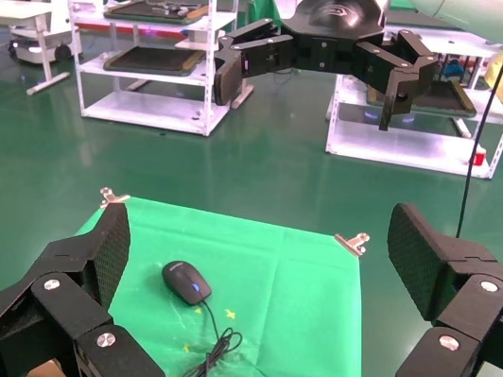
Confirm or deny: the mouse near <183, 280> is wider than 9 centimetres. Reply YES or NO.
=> NO
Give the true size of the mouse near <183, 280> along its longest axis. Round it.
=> 9 centimetres
